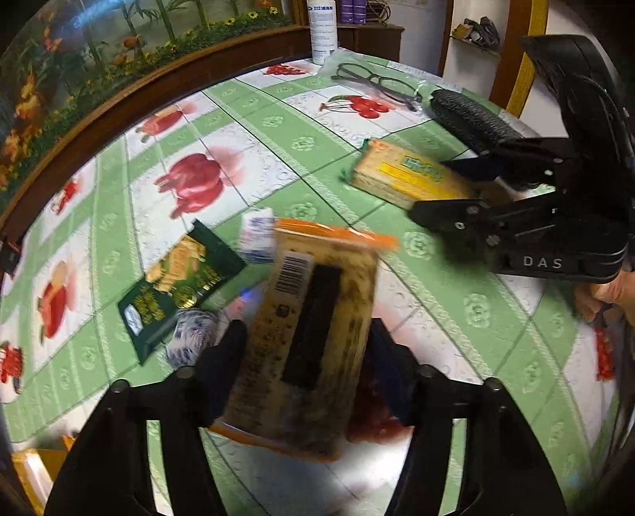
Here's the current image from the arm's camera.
Operator: For this image, determine the depth of the orange-edged snack pack at [314, 337]. [centimetres] Roughly is fine. Answer in a sentence.
Robot: The camera sees the orange-edged snack pack at [314, 337] at a depth of 10 centimetres.
Operator: Tell me the distance between the camera and the surface at [186, 104]. [centimetres] Roughly is fine. Answer in a sentence.
Robot: From the viewpoint of this photo, the surface at [186, 104] is 29 centimetres away.
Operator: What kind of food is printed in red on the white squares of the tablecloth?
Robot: Fruit
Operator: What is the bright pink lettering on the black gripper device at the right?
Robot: The lettering is white, not pink.
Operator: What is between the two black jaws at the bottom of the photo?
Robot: A clear snack package with orange ends is between the jaws.
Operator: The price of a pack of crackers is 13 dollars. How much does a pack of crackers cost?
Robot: A pack of crackers costs 13 dollars.
